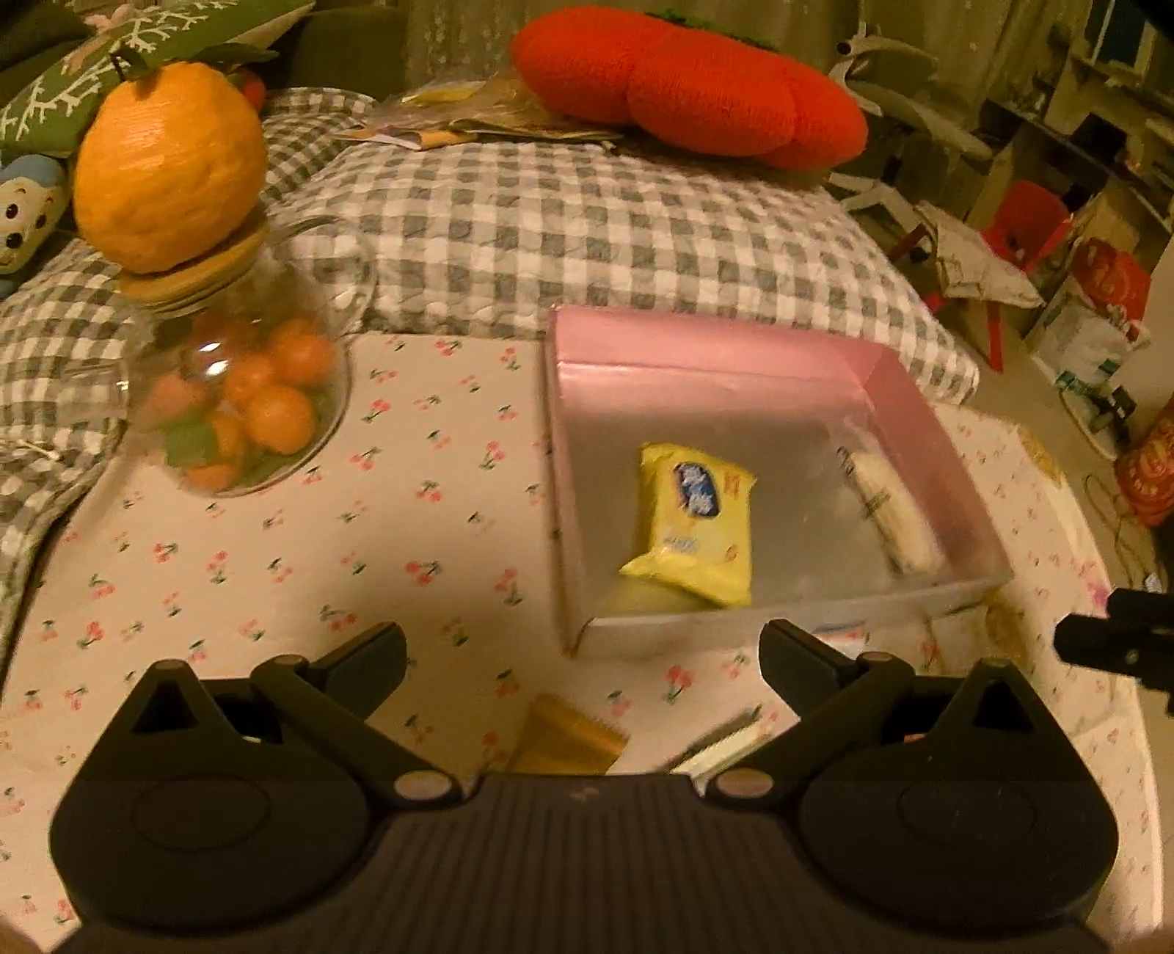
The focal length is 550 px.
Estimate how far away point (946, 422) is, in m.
0.384
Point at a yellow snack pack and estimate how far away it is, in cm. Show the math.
Pixel: (694, 525)
Endpoints: (643, 515), (751, 535)
Apparent span = sqrt((751 - 643)^2 + (535 - 515)^2) = 110 px
True span: about 5.4 cm
Depth = focal length * true span / apparent span = 550 * 5.4 / 110 = 27.0 cm
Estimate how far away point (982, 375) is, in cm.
107.8
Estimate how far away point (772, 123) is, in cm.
35.0
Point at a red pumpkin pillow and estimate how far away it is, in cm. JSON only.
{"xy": [690, 81], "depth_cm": 33.0}
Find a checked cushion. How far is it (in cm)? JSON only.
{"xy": [588, 228], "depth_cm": 33.8}
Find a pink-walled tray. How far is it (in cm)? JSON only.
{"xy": [705, 346], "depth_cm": 34.3}
